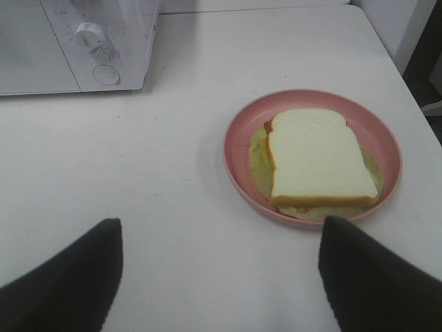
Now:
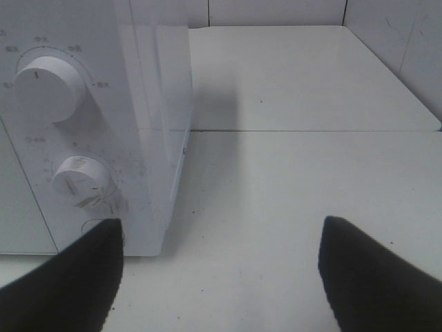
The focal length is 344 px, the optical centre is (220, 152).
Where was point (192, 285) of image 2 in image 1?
[163, 105]
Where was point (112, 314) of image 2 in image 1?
[118, 119]
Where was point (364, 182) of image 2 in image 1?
[280, 44]
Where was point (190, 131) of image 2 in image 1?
[158, 13]
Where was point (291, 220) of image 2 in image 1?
[226, 69]
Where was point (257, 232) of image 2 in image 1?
[203, 77]
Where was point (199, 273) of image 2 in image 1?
[167, 99]
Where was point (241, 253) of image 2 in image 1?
[193, 88]
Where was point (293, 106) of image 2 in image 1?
out of view
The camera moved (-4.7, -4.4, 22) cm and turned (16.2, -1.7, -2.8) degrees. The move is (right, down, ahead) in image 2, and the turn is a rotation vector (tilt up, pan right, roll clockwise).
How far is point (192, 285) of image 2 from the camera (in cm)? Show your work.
Same point in image 1: (163, 105)
Lens distortion: small
With the camera's turn undone = (163, 105) rotated by (-16.2, 1.7, 2.8) degrees = (173, 200)
Shift in y = 200 - 285 = -85 px
Pixels from centre = 200 - 152 = 48 px
Depth = (focal length · move down - pixels from centre · move ahead) / shift = (344 · (-4.4) - 48 · 22) / (-85) = (-1513.6 - 1056) / (-85) = -2569.6 / (-85) = 30.2 cm
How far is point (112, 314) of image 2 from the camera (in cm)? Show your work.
Same point in image 1: (118, 119)
Lens distortion: small
With the camera's turn undone = (118, 119) rotated by (-16.2, 1.7, 2.8) degrees = (127, 212)
Shift in y = 212 - 314 = -102 px
Pixels from centre = 212 - 152 = 60 px
Depth = (focal length · move down - pixels from centre · move ahead) / shift = (344 · (-4.4) - 60 · 22) / (-102) = (-1513.6 - 1320) / (-102) = -2833.6 / (-102) = 27.8 cm
